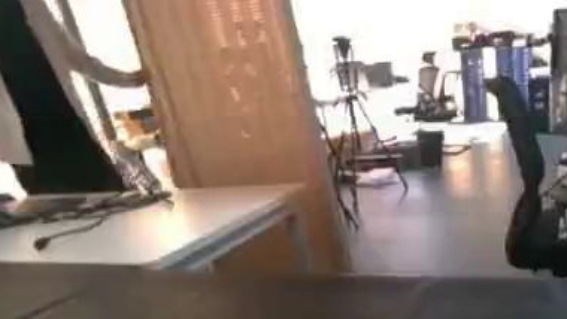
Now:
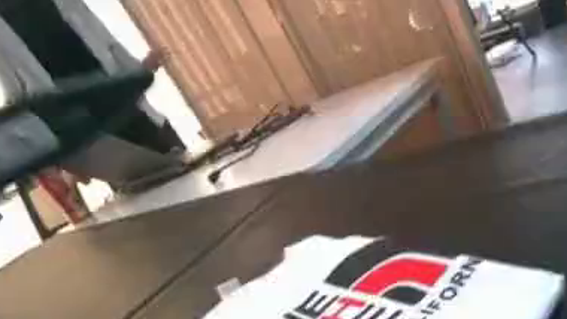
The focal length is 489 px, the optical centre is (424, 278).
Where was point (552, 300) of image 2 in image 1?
out of view
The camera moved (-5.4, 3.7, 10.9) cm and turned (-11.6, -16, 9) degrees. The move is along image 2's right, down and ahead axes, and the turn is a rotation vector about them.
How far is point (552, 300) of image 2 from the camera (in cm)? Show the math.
Match in image 1: out of view, so can't triangulate
Depth by eye: about 31.5 cm
